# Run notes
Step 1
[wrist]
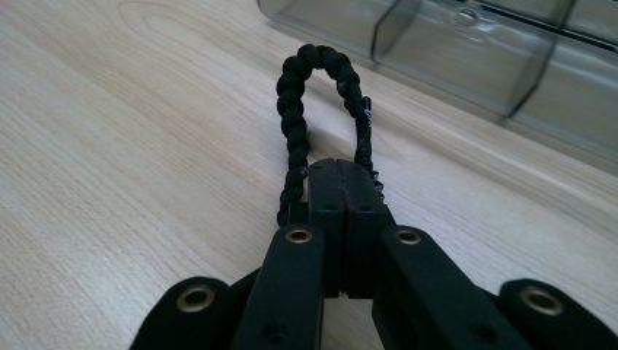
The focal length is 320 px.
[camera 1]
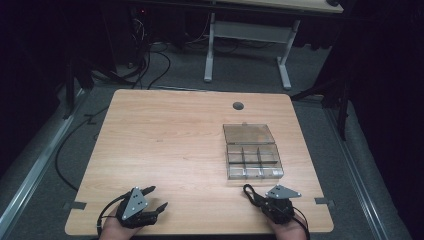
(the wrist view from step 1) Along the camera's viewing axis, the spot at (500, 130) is 127 millimetres out.
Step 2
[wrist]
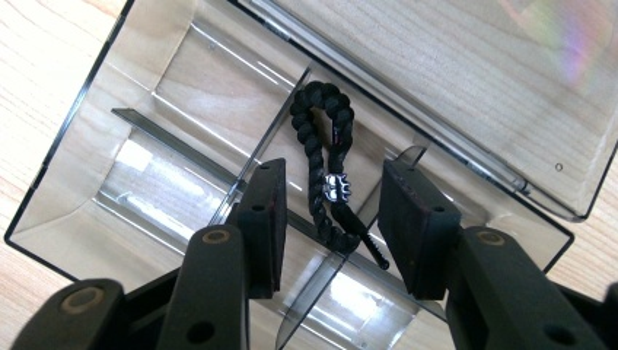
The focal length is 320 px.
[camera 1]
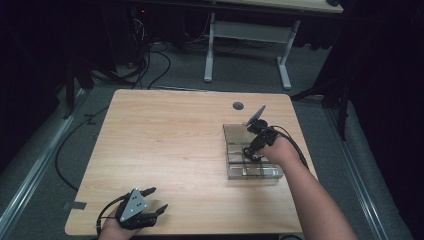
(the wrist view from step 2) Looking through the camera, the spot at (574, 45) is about 152 millimetres away.
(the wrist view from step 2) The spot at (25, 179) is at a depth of 162 millimetres.
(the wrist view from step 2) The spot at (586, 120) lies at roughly 157 millimetres from the camera.
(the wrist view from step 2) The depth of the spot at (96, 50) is 151 millimetres.
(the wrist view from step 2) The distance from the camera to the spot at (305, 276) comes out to 171 millimetres.
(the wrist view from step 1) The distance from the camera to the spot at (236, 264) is 105 millimetres.
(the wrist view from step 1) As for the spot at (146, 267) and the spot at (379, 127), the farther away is the spot at (379, 127).
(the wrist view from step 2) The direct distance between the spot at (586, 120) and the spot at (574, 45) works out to 37 millimetres.
